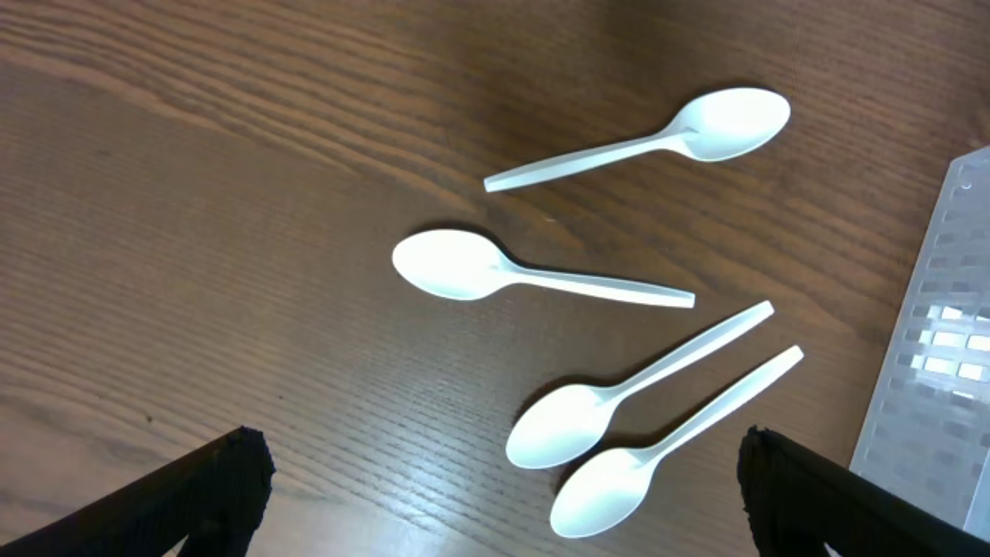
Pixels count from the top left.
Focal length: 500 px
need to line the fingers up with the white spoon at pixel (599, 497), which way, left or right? Hmm, right.
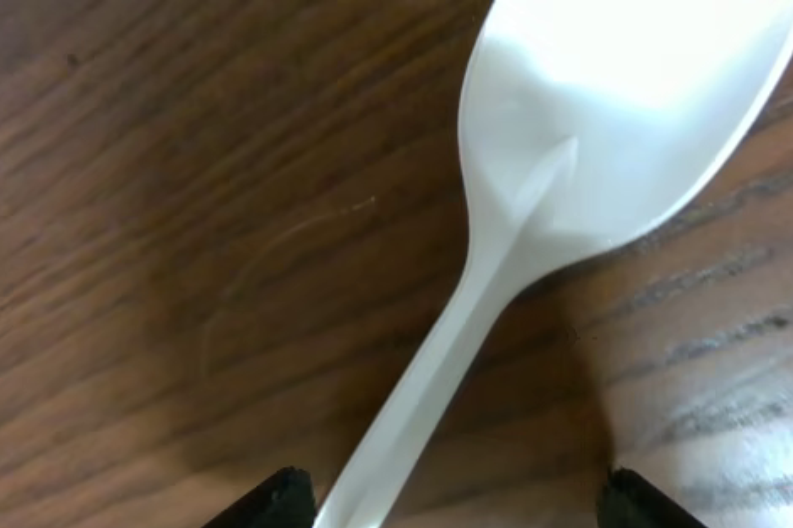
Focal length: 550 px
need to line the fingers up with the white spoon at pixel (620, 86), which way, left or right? Hmm, right.
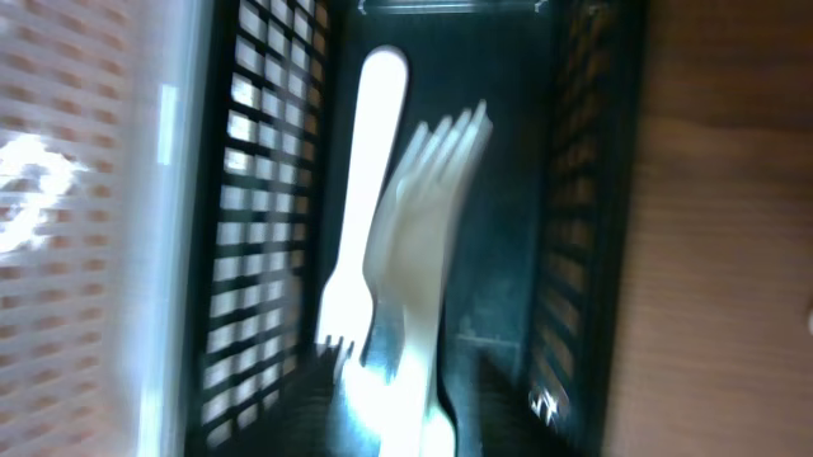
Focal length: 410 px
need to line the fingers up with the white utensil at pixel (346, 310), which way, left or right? Hmm, left.
